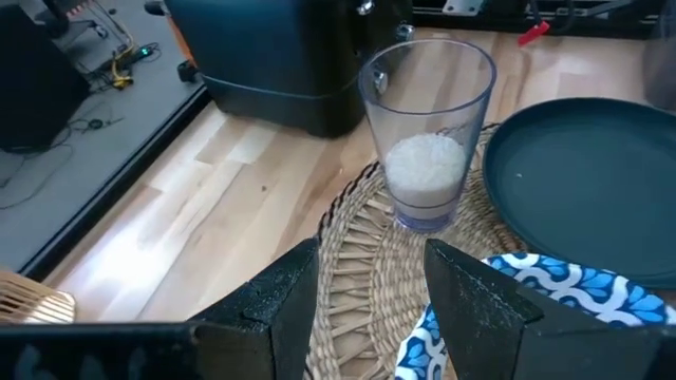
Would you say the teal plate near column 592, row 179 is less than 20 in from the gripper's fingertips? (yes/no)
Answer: Yes.
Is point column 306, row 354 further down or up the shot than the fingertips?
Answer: Down.
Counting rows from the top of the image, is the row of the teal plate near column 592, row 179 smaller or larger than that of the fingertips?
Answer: Smaller.
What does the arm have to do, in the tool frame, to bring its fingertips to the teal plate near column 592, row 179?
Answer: 8.4 in to the right, 1.5 in down, 7.6 in forward.
